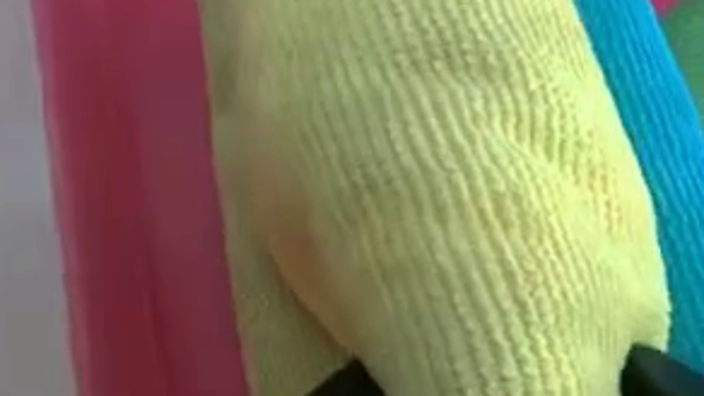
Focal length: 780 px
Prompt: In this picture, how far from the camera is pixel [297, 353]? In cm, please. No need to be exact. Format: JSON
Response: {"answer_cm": 10}

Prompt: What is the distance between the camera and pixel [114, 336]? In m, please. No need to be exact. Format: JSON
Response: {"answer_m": 0.16}

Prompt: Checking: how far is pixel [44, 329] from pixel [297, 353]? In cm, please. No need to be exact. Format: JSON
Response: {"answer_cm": 7}

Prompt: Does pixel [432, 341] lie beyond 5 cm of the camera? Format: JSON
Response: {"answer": true}

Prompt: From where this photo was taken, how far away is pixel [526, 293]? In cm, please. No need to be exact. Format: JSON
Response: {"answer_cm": 8}

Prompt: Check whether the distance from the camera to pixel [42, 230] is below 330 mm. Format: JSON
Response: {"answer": true}

